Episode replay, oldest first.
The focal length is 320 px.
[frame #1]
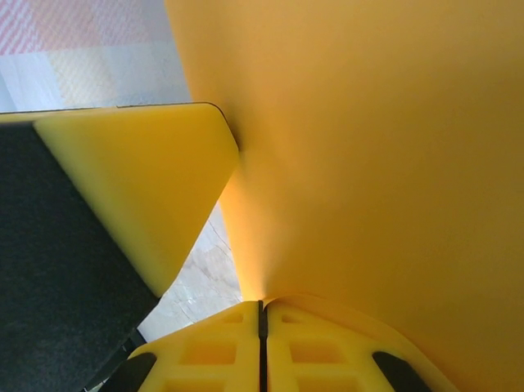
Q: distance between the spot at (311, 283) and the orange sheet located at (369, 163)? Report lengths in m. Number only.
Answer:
0.038
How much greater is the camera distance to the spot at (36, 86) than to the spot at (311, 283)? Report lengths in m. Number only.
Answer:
0.190
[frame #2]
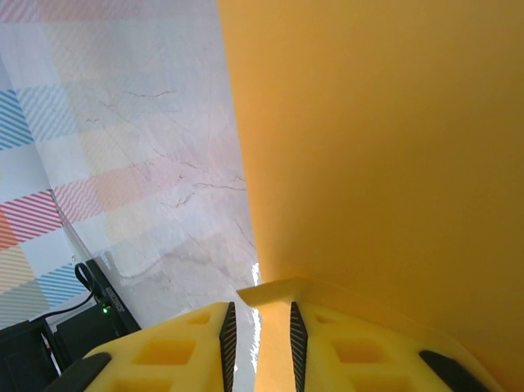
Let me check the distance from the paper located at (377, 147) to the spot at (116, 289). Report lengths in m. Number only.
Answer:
0.391
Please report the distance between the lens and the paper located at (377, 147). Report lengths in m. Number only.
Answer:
0.059
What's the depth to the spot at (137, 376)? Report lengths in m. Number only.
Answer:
0.057
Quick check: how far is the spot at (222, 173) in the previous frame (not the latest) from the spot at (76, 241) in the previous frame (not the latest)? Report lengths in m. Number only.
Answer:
0.034
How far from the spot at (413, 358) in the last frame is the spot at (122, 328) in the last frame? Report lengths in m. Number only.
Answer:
0.372
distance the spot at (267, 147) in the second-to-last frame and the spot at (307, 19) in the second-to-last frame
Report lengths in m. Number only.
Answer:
0.028
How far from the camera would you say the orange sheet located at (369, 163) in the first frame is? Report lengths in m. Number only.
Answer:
0.055
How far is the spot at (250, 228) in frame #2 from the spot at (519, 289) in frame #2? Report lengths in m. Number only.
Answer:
0.068
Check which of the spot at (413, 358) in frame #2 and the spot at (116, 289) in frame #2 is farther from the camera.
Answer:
spot at (116, 289) in frame #2
